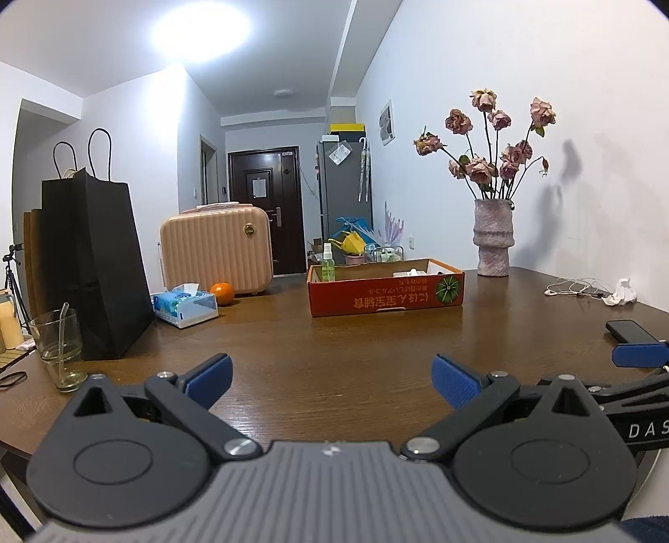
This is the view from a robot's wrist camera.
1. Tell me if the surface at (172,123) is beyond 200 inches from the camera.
No
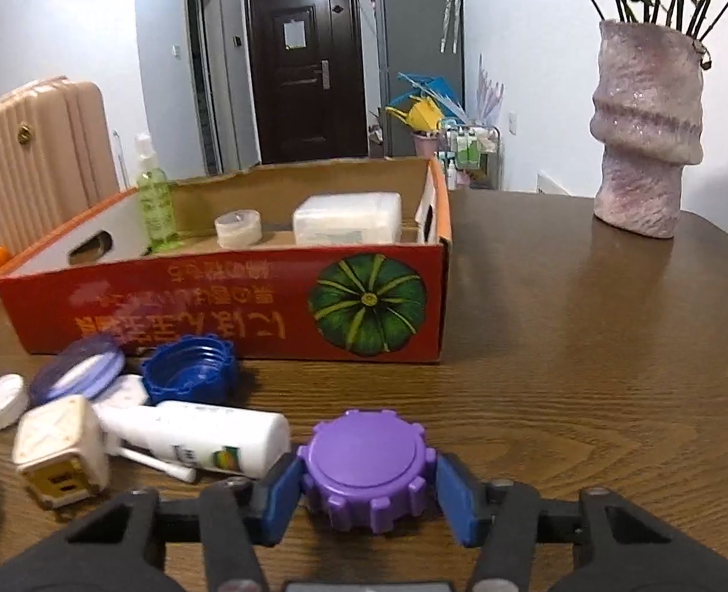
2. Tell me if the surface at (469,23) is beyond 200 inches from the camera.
No
